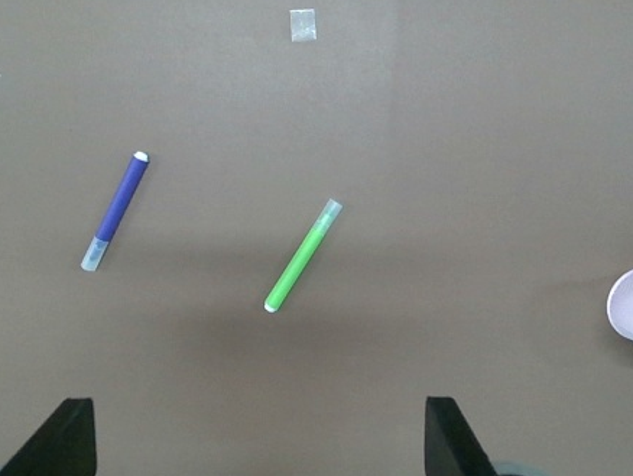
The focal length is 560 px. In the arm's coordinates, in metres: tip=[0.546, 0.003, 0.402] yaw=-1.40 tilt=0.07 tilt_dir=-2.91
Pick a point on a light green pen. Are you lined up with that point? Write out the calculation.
Light green pen: at (296, 265)
Spot straight below the gripper: (284, 198)
Offset right in the picture ≈ 0.012 m
Offset up in the picture ≈ -0.068 m
Picture right, in the arm's axes = (cos(yaw), sin(yaw)) = (cos(-1.40), sin(-1.40)) = (0.170, -0.985)
Picture up, in the arm's axes = (-sin(yaw), cos(yaw)) = (0.985, 0.170)
Move = offset right · picture right + offset up · picture up = 0.012 · (0.170, -0.985) + (-0.068) · (0.985, 0.170) = (-0.065, -0.023) m
New position = tip + move = (0.546, 0.003) + (-0.065, -0.023) = (0.481, -0.020) m
Length of the move = √((-0.065)² + (-0.023)²) = 0.069 m
Lined up (within 0.02 m)? 0.069 ≥ 0.02, so no
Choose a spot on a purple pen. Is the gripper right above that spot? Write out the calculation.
Purple pen: at (136, 170)
Spot straight below the gripper: (284, 198)
Offset right in the picture ≈ -0.147 m
Offset up in the picture ≈ 0.032 m
Picture right, in the arm's axes = (cos(yaw), sin(yaw)) = (cos(-1.40), sin(-1.40)) = (0.170, -0.985)
Picture up, in the arm's axes = (-sin(yaw), cos(yaw)) = (0.985, 0.170)
Move = offset right · picture right + offset up · picture up = -0.147 · (0.170, -0.985) + 0.032 · (0.985, 0.170) = (0.007, 0.150) m
New position = tip + move = (0.546, 0.003) + (0.007, 0.150) = (0.553, 0.153) m
Length of the move = √(0.007² + 0.150²) = 0.150 m
Lined up (within 0.02 m)? 0.150 ≥ 0.02, so no
